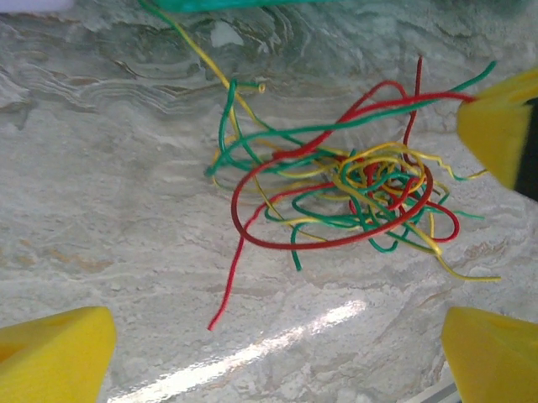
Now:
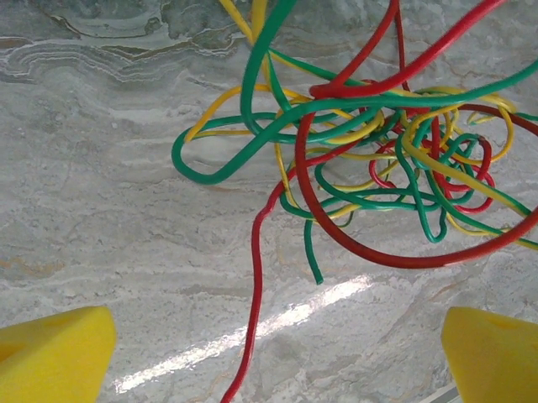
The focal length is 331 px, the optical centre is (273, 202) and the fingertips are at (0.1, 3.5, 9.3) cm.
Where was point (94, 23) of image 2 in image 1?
[148, 67]
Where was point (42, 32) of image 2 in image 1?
[107, 73]
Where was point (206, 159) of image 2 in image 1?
[231, 178]
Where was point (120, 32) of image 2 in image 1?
[167, 74]
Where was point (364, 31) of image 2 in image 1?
[362, 78]
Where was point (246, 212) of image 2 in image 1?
[263, 224]
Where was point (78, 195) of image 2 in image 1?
[127, 204]
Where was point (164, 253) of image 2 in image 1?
[194, 256]
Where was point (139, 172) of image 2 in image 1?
[177, 187]
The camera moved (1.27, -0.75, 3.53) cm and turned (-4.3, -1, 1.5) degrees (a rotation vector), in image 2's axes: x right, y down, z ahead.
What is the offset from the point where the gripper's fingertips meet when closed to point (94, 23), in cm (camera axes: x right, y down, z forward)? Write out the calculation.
Same point in image 1: (148, 67)
Lens distortion: small
Without the rotation = (148, 67) rotated by (4.3, 1, -1.5) degrees = (147, 41)
Shift in x = 147 - 94 = 53 px
Pixels from centre = 147 - 273 = -126 px
Depth = (focal length * move right - pixels from centre * move ahead) / shift = (331 * 1.27 - (-126) * 3.53) / 53 = (420.37 - (-444.78)) / 53 = 865.15 / 53 = 16.3 cm
Right of the camera = (x - centre x) * depth / focal length = (94 - 273) * 16.3 / 331 = -8.8 cm
Down from the camera = (y - centre y) * depth / focal length = (23 - 202) * 16.3 / 331 = -8.8 cm
Offset = (right, down, depth) - fingertips = (-8.8, -8.8, 16.3) - (0.1, 3.5, 9.3) = (-8.9, -12.3, 7.0) cm
Would the fingertips close on that exact spot? no
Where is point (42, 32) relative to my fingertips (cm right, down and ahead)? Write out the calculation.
Same point in image 1: (107, 73)
Lens distortion: small
Without the rotation = (107, 73) rotated by (4.3, 1, -1.5) degrees = (105, 49)
Shift in x = 105 - 42 = 63 px
Pixels from centre = 105 - 273 = -168 px
Depth = (focal length * move right - pixels from centre * move ahead) / shift = (331 * 1.27 - (-168) * 3.53) / 63 = (420.37 - (-593.04)) / 63 = 1013.41 / 63 = 16.1 cm
Right of the camera ~ -11.4 cm
Down from the camera ~ -8.4 cm
Offset = (right, down, depth) - fingertips = (-11.4, -8.4, 16.1) - (0.1, 3.5, 9.3) = (-11.5, -11.9, 6.8) cm
Would the fingertips close on that exact spot? no
